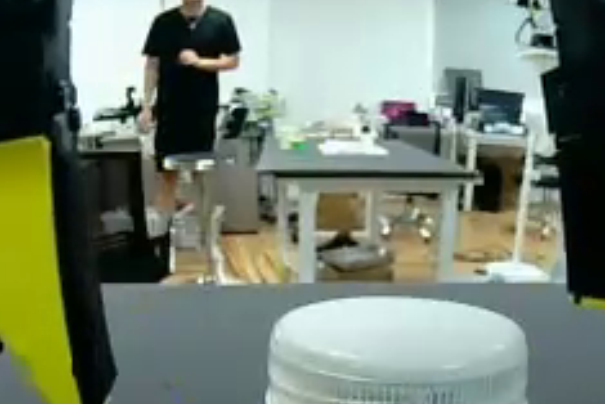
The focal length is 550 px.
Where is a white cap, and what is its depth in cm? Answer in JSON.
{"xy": [397, 394], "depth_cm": 7.2}
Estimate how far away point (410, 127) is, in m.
4.072
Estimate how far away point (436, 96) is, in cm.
440.7
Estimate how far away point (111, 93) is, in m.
4.102
